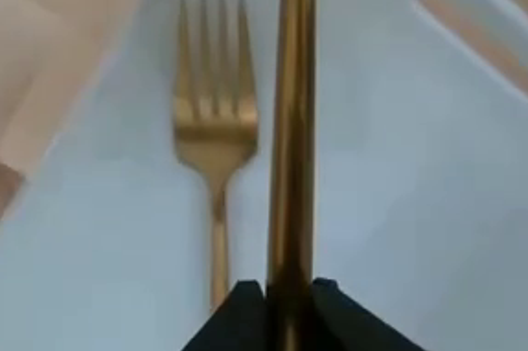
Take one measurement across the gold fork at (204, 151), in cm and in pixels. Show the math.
Actual size ≈ 2.2 cm
Endpoints: (175, 151), (254, 151)
Size in pixels = 254 - 175 = 79 px
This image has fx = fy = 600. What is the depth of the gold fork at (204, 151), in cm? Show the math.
Distance from the camera = focal length · actual size / size in pixels = 600 · 2.2 / 79 = 16.7 cm
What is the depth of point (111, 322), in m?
0.196
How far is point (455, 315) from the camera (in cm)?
20.0
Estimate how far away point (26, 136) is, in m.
0.174
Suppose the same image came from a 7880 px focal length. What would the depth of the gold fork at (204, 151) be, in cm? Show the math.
Distance from the camera = focal length · actual size / size in pixels = 7880 · 2.2 / 79 = 219.4 cm
